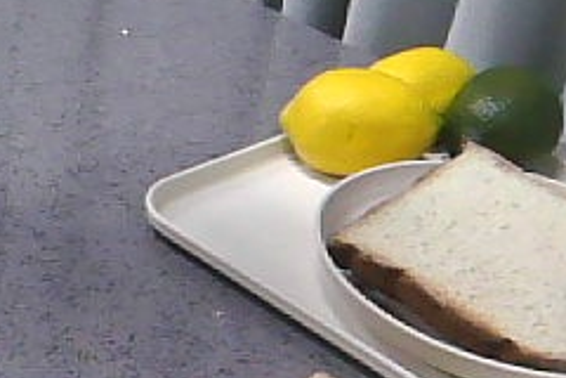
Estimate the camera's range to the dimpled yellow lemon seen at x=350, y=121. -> 658 millimeters.
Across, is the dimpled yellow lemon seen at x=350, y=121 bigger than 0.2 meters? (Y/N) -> N.
